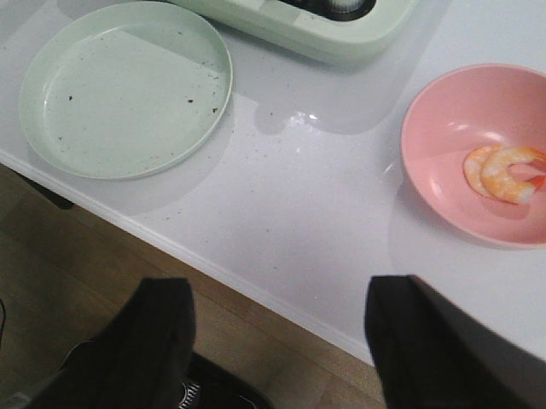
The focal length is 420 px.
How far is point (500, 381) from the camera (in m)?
0.067
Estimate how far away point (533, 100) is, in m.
0.302
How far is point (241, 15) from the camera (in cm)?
34.5
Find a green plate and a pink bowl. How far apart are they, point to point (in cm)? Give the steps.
Green plate: at (125, 93), depth ≈ 37.9 cm
Pink bowl: at (488, 104), depth ≈ 31.5 cm
Difference across the image ≈ 29.3 cm
Depth difference = 37.9 - 31.5 = 6.4 cm
Total distance = √(difference across the image² + depth difference²) = √(29.3² + 6.4²) = 30.0 cm
